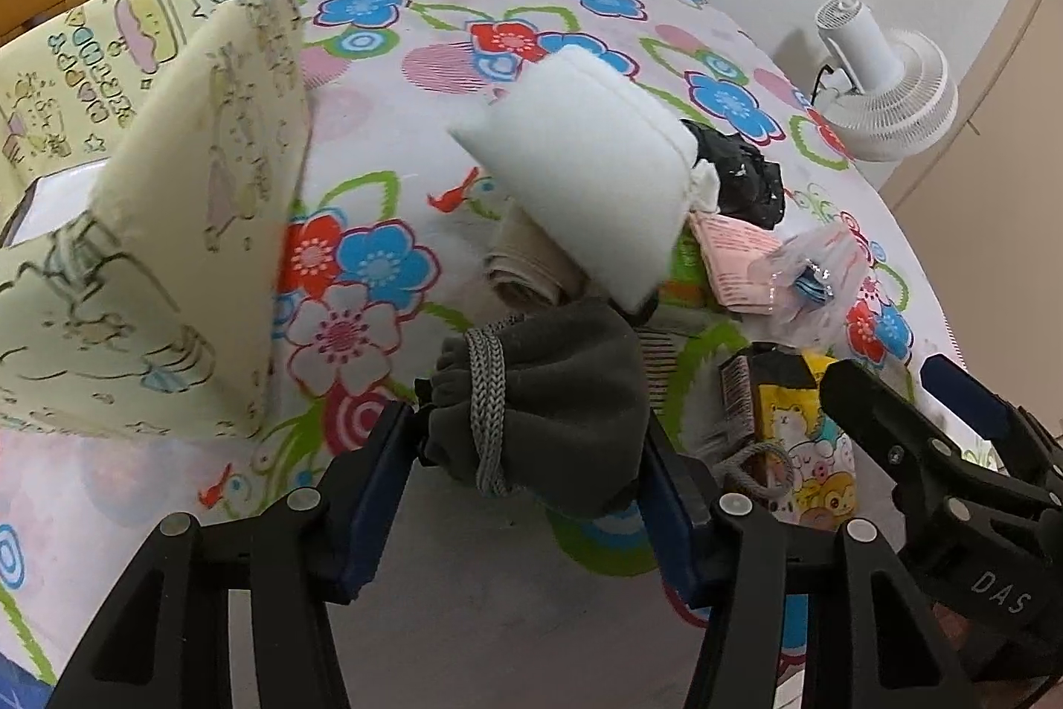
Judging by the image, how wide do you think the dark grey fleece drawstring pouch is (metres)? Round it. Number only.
0.05
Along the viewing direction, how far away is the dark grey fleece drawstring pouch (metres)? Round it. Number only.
0.10
